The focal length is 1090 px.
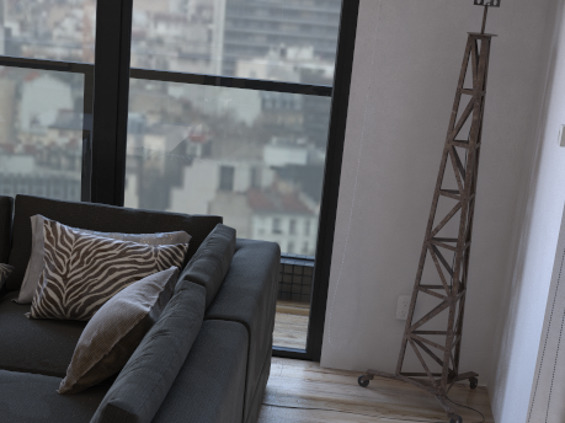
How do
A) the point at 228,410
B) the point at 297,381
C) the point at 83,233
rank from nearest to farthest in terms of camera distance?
the point at 228,410
the point at 83,233
the point at 297,381

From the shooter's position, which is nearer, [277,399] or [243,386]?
[243,386]

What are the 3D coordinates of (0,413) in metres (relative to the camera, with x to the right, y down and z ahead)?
(-0.76, 0.55, 2.89)

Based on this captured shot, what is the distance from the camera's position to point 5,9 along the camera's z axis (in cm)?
441

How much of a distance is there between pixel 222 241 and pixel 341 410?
90 centimetres

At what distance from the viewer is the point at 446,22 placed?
4.19 meters

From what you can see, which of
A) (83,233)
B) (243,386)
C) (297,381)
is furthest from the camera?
(297,381)

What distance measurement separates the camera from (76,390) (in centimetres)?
310

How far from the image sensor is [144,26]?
4376mm

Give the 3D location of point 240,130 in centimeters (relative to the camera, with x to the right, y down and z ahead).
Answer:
(-17, -32, 443)

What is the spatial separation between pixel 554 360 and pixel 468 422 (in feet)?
2.55

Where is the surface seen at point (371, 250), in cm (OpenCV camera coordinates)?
(35, 16, 440)

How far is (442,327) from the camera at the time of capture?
444 cm

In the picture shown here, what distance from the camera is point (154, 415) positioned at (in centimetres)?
244

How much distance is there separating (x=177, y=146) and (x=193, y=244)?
66 cm

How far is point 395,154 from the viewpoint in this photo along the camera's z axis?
4.31 meters

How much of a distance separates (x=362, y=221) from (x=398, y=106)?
473mm

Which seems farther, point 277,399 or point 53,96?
point 53,96

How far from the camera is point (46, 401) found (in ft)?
9.89

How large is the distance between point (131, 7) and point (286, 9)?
2.00 feet

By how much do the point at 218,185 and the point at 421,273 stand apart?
3.00 ft

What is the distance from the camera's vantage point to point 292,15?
4.31m
